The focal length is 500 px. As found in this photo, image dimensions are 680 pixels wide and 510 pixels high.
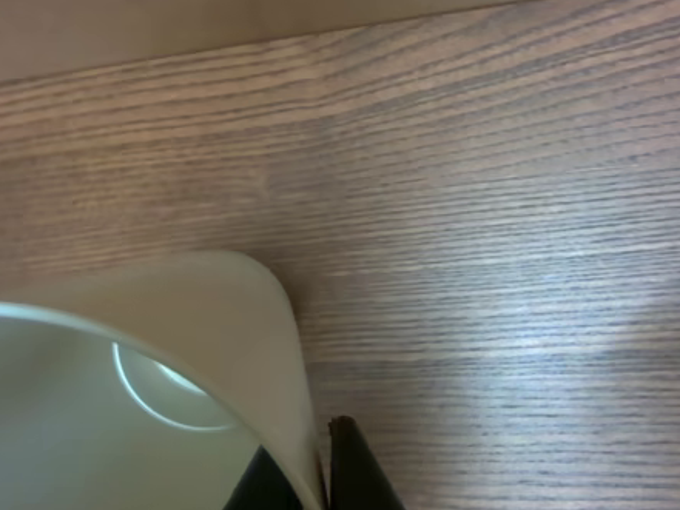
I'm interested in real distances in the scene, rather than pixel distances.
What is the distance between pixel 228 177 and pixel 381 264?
0.09m

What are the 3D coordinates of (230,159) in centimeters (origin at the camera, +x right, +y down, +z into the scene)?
(-5.7, -4.9, 25.8)

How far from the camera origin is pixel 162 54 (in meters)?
0.27

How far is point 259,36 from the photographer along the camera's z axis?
258 millimetres

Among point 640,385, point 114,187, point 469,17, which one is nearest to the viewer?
point 640,385

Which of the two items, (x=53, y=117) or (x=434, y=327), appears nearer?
(x=434, y=327)

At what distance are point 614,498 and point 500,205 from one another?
0.14 meters

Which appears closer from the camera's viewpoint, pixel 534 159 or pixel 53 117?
pixel 534 159

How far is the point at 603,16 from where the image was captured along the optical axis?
23.4 centimetres

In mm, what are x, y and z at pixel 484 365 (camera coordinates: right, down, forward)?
(65, 50, 228)

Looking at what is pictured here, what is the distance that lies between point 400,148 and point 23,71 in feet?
0.72

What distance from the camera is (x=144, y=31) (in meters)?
0.26

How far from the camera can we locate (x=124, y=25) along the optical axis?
25.9 centimetres

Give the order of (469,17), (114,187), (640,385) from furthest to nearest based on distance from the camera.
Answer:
(114,187) > (469,17) > (640,385)

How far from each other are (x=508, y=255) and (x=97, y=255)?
20.9 cm

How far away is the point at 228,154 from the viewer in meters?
0.26

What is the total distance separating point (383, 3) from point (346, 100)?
4.9 centimetres

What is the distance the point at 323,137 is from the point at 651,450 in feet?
0.66

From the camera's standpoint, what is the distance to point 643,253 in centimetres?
22.2

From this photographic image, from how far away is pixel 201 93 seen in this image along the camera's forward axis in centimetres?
26.4

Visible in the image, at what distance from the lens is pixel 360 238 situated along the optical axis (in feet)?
0.80

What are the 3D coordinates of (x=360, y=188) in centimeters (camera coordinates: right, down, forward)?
(0.9, -3.2, 24.5)
